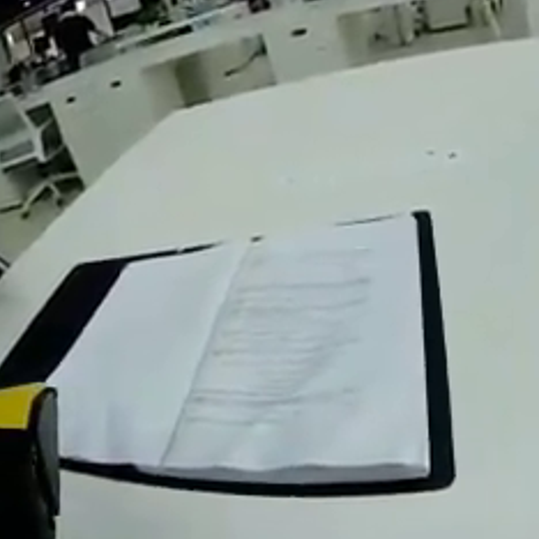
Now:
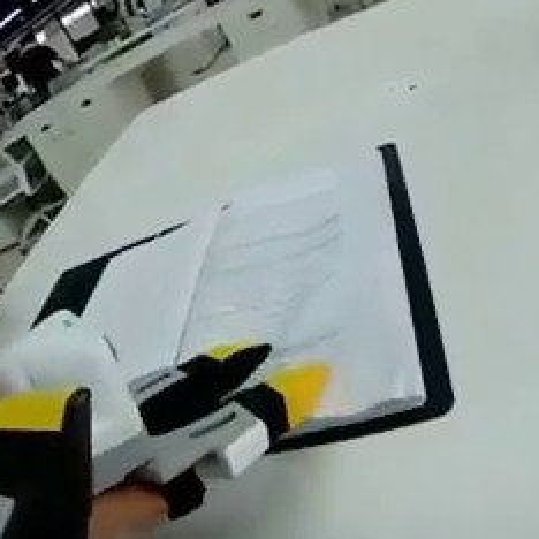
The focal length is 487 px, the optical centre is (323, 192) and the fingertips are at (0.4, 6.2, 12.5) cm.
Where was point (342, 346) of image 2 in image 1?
[356, 405]
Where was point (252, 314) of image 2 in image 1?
[271, 357]
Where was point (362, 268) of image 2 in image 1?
[385, 333]
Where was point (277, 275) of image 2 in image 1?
[301, 324]
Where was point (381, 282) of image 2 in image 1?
[401, 349]
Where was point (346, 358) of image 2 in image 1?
[359, 417]
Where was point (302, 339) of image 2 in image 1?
[319, 392]
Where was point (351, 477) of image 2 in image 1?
[350, 530]
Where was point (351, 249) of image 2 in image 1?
[377, 313]
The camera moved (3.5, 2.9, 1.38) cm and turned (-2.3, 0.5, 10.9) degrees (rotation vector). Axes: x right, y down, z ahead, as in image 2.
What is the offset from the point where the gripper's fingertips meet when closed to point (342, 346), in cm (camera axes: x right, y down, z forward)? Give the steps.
Same point in image 1: (356, 405)
Lens distortion: too large to triangulate
Depth by eye ~ 29.6 cm
Right of the camera ~ 1.2 cm
Down from the camera ~ 9.7 cm
Offset = (right, down, depth) - fingertips = (1.2, 9.7, 29.6) - (0.4, 6.2, 12.5) = (0.8, 3.5, 17.1) cm
Between the fingers? no
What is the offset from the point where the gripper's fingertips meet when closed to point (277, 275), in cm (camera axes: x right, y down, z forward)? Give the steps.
Same point in image 1: (301, 324)
Lens distortion: small
Corrected for the turn = (301, 324) rotated by (2.3, -0.5, -10.9) degrees = (320, 306)
Parallax in x = 320 - 277 = 43 px
Pixels from centre = 320 - 323 = -3 px
Depth = (focal length * move right - pixels from centre * move ahead) / parallax = (487 * 3.5 - (-3) * 1.38) / 43 = (1704.5 - (-4.14)) / 43 = 1708.64 / 43 = 39.7 cm
Right of the camera = (x - centre x) * depth / focal length = (277 - 323) * 39.7 / 487 = -3.7 cm
Down from the camera = (y - centre y) * depth / focal length = (275 - 192) * 39.7 / 487 = 6.8 cm
Offset = (right, down, depth) - fingertips = (-3.7, 6.8, 39.7) - (0.4, 6.2, 12.5) = (-4.1, 0.6, 27.2) cm
Between the fingers? no
